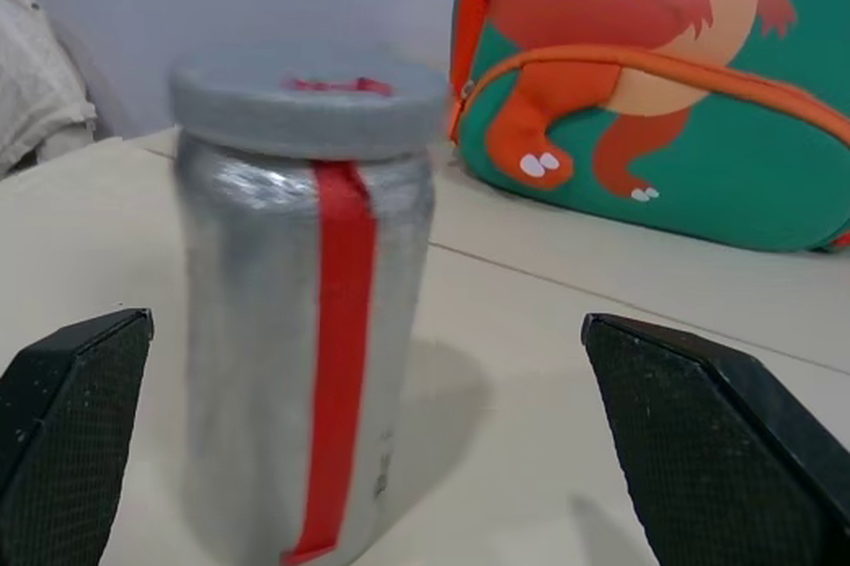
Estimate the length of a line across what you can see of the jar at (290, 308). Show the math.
Physical size ≈ 4.4 cm
Edges: (188, 308), (415, 308)
Size in pixels = 415 - 188 = 227 px
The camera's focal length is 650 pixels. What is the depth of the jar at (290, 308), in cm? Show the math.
Distance from the camera = focal length · physical size / size in pixels = 650 · 4.4 / 227 = 12.6 cm
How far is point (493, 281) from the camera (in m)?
0.282
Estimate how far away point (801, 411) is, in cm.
6.8
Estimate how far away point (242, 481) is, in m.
0.139
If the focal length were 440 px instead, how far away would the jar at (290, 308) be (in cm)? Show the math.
Distance from the camera = focal length · physical size / size in pixels = 440 · 4.4 / 227 = 8.5 cm
